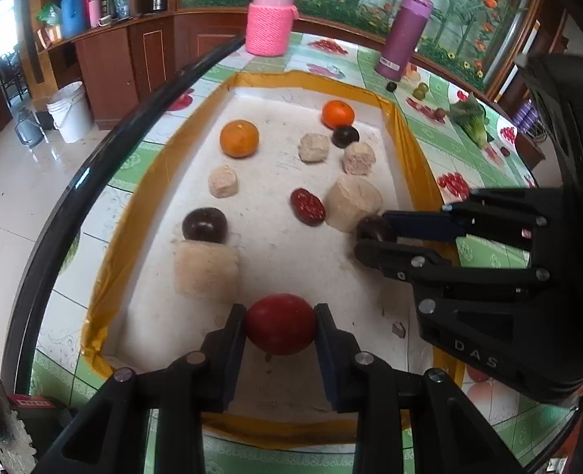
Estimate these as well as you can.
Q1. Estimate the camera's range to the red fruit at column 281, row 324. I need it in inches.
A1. approx. 3.9 inches

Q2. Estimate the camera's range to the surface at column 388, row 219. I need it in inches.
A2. approx. 6.0 inches

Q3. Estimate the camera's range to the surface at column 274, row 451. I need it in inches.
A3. approx. 3.8 inches

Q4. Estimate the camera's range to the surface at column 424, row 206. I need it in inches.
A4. approx. 6.7 inches

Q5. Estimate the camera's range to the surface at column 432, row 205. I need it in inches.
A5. approx. 6.3 inches

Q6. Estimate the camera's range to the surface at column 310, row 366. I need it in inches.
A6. approx. 4.9 inches

